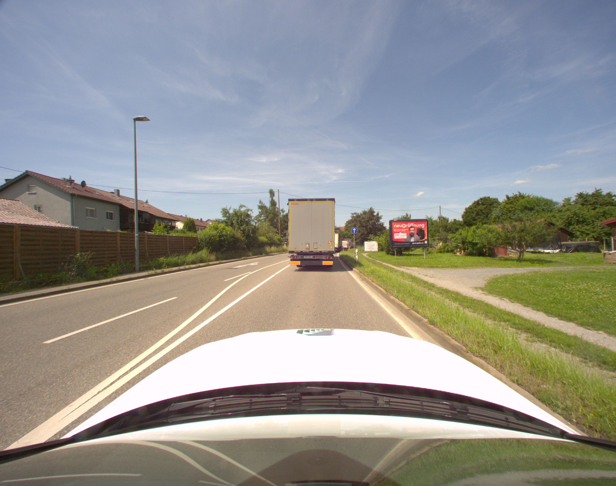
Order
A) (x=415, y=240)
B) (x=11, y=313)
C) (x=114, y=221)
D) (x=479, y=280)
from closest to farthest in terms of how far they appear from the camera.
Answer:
(x=11, y=313), (x=479, y=280), (x=415, y=240), (x=114, y=221)

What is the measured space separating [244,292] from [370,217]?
41.4 m

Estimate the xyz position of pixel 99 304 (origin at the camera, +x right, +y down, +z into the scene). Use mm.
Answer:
(-5536, 1610, 5987)

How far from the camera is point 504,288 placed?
8.56 m

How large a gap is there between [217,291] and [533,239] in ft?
81.4

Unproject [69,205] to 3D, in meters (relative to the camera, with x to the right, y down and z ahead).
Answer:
(-27.85, -4.06, 26.44)

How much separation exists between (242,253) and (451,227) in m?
52.8

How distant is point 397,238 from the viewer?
23.4 metres

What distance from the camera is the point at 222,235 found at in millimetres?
21470

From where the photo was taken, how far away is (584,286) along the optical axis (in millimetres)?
8508

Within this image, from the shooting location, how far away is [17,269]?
751 centimetres

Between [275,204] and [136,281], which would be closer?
[136,281]

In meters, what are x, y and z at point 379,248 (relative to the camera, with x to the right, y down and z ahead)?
(11.86, 1.26, 40.48)

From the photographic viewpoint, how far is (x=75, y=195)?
2662 cm

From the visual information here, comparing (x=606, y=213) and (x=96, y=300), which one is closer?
(x=96, y=300)

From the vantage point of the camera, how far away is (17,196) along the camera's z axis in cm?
2634

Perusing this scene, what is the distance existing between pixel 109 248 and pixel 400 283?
13.0 meters

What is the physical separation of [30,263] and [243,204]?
22.3 m

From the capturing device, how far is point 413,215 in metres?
55.6

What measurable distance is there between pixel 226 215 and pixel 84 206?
17.4 m

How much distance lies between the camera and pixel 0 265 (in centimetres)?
715

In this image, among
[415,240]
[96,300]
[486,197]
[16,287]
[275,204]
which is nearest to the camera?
[96,300]

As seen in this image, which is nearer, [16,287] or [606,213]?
[16,287]
